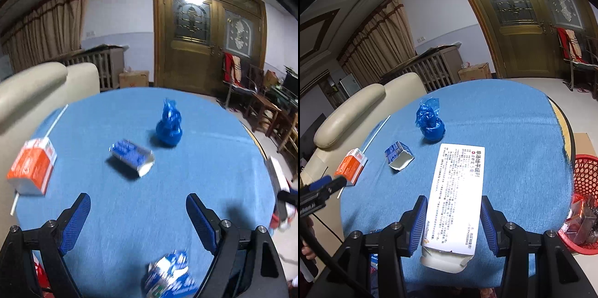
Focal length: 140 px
Need the closer of the bench near (217, 160) and pixel (82, 59) to the camera. Answer: bench near (217, 160)
what is distance of pixel (168, 73) to the camera
(in centimeters) Answer: 236.7
Is pixel (220, 127) nearer the camera than pixel (181, 234), or is it the reverse? Answer: pixel (181, 234)
Tell me the distance between pixel (35, 84) and pixel (82, 59). (in centimeters) Answer: 179.1
How far is the bench near (217, 160) to pixel (162, 157)? (in centimeters) Answer: 14.8
What's the as-the-crow-flies distance from pixel (181, 234) to pixel (220, 127)? (in centimeters) Answer: 40.3
For this image, determine the depth of pixel (198, 174). (in centimeters) Answer: 30.4
Find the real distance, not the image one, between pixel (168, 73) and pixel (198, 174). (in centimeters) Answer: 255.8
